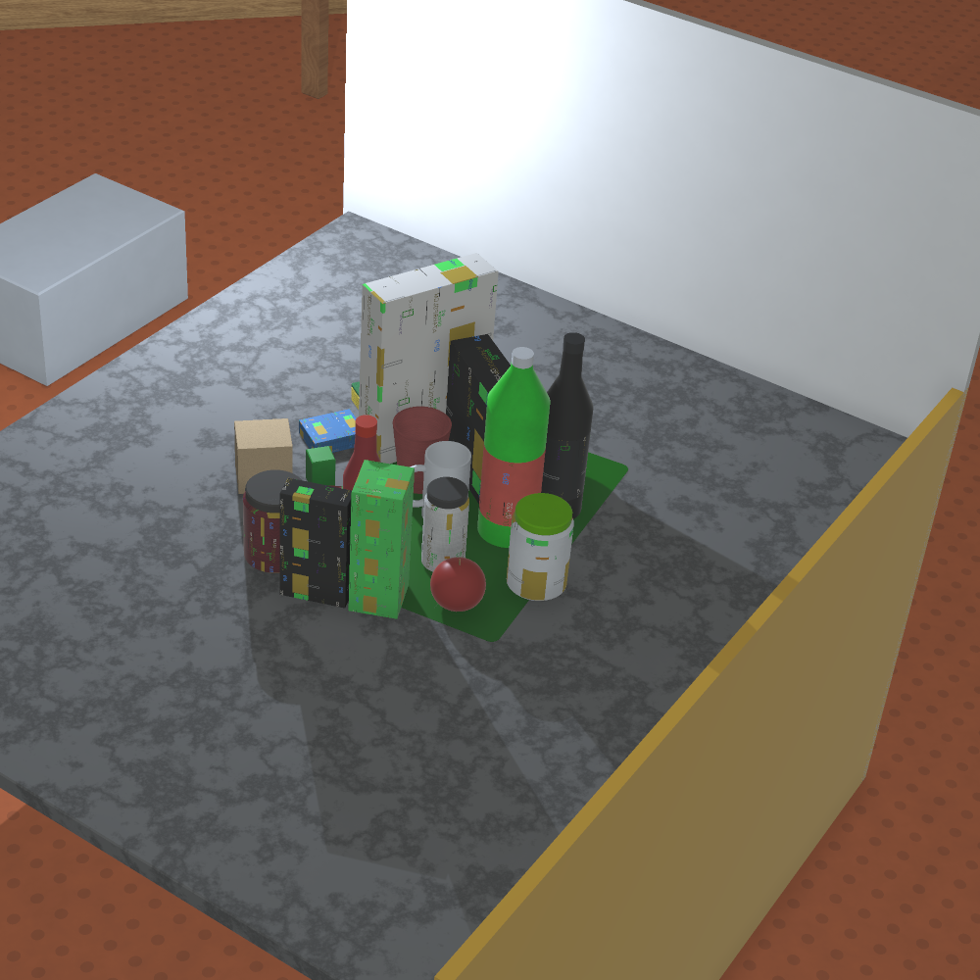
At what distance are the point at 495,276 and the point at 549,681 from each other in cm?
63.1

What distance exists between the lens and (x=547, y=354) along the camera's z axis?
10.460 ft

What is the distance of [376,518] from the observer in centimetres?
254.1

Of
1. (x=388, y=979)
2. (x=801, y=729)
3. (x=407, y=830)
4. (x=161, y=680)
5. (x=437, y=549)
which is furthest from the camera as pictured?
(x=801, y=729)

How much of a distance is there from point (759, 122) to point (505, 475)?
27.92 inches

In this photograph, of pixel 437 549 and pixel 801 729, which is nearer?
pixel 437 549

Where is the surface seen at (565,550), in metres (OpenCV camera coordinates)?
(0.105, 0.083, 2.648)

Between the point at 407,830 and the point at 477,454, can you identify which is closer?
the point at 407,830

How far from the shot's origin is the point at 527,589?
8.773ft

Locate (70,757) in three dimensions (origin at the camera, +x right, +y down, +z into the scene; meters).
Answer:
(-0.527, 0.335, 2.400)

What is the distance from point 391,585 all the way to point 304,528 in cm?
14.2

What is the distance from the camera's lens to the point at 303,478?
2.879 metres

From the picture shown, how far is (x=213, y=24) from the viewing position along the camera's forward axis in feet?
19.244

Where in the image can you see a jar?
(540, 547)

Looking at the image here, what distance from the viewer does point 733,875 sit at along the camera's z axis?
9.590 ft

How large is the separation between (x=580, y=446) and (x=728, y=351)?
1.735ft

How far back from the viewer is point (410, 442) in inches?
110.15

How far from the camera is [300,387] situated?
10.060 ft
